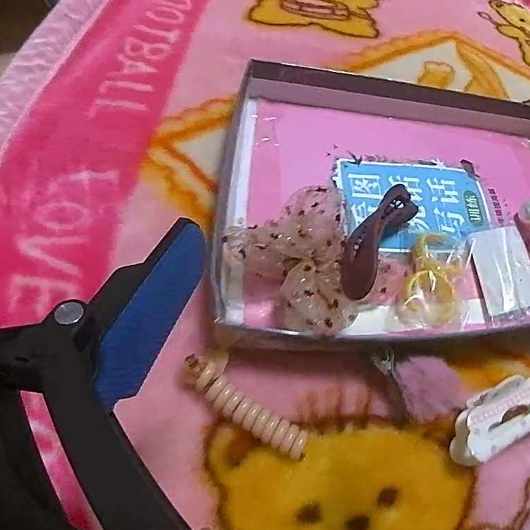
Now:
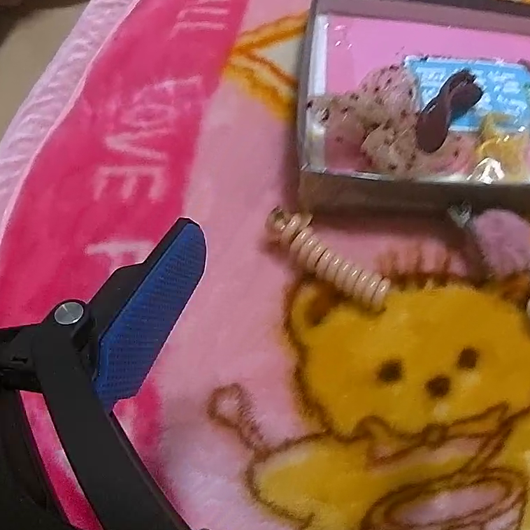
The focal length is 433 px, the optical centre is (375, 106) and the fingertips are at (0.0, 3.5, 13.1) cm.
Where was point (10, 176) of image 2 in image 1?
out of view
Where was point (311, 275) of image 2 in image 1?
[228, 420]
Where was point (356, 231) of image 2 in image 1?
[274, 372]
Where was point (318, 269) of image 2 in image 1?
[235, 417]
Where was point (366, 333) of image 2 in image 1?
[284, 478]
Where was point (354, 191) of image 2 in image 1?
[272, 340]
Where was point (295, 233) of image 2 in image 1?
[210, 381]
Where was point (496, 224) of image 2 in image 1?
[419, 375]
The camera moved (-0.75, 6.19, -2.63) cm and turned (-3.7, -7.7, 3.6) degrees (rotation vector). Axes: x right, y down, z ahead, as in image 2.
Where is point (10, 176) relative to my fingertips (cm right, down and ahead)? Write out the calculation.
Same point in image 1: out of view, so can't triangulate
Depth ≈ 20.4 cm
Right of the camera ≈ -23.8 cm
Down from the camera ≈ 4.6 cm
From the fingertips = (right, down, depth) - fingertips = (-23.8, 4.6, 20.4) - (0.0, 3.5, 13.1) = (-23.8, 1.1, 7.3) cm
Between the fingers? no
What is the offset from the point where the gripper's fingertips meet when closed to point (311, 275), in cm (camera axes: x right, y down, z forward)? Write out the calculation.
Same point in image 1: (228, 420)
Lens distortion: too large to triangulate
Depth ≈ 21.3 cm
Right of the camera ≈ -3.4 cm
Down from the camera ≈ 8.9 cm
From the fingertips = (right, down, depth) - fingertips = (-3.4, 8.9, 21.3) - (0.0, 3.5, 13.1) = (-3.4, 5.4, 8.2) cm
Between the fingers? no
